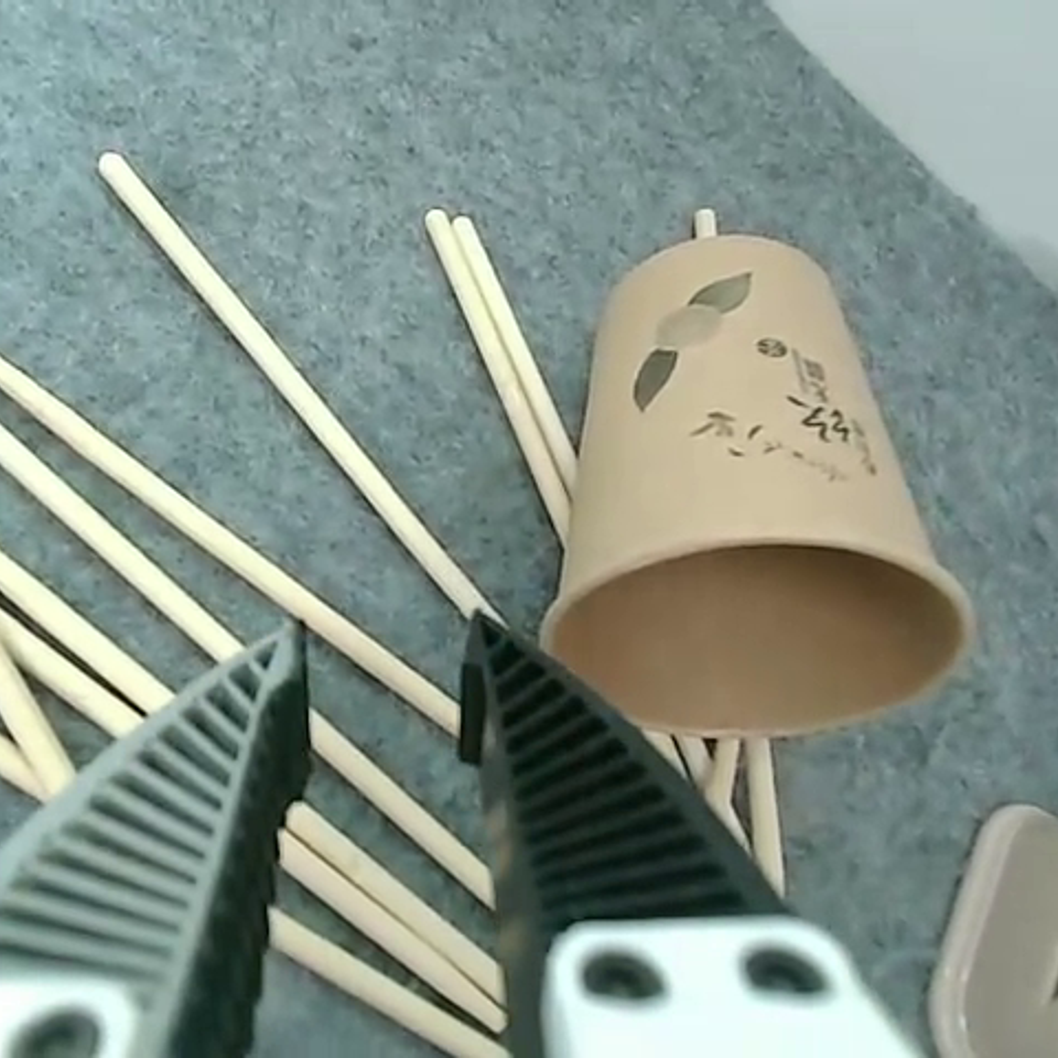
Prompt: Is the paper cup's width under 0.03 m? (Y/N)
Response: N

Prompt: So how long's the paper cup?
Response: The real-world length of the paper cup comes to approximately 0.101 m.

